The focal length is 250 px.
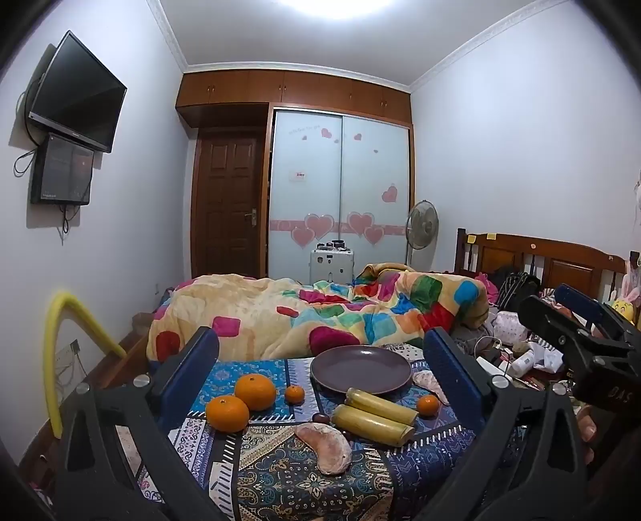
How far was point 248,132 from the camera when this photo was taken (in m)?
2.623

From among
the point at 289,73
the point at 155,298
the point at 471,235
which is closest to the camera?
the point at 471,235

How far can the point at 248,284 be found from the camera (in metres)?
1.141

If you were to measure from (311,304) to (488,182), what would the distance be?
150.8 cm

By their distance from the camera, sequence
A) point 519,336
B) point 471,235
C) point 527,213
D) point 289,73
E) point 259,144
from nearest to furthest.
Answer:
point 519,336
point 527,213
point 471,235
point 289,73
point 259,144

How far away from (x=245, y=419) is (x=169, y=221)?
248.8cm

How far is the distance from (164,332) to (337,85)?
261.9cm

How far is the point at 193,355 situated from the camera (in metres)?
0.086

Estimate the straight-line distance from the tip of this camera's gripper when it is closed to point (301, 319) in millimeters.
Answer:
650

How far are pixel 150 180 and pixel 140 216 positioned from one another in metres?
0.358

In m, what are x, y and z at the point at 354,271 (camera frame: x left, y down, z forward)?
(-0.322, 0.123, 2.415)

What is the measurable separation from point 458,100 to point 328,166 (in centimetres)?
140.9

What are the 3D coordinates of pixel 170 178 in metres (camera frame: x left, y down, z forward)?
(1.558, -0.825, 2.102)

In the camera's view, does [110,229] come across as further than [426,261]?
No

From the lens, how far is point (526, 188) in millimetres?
1090

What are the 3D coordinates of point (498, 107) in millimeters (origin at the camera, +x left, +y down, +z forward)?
(-1269, -1082, 1162)

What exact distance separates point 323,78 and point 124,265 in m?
2.521

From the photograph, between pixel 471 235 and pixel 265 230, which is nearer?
pixel 471 235

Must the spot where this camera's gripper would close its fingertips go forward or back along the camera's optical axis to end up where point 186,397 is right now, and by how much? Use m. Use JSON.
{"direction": "back", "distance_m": 0.057}

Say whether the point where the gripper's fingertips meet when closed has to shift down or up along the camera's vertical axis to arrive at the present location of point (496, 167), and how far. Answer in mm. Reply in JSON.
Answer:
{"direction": "up", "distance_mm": 675}

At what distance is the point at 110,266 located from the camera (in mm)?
1143

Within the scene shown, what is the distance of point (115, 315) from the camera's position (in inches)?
45.93

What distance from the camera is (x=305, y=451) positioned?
0.806ft

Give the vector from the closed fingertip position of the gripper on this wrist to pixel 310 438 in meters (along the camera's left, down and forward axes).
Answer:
(0.015, 0.204, 0.133)

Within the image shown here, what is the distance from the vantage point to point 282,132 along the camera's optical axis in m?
2.166

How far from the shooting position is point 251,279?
1.231 metres

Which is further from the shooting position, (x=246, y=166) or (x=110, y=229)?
(x=246, y=166)
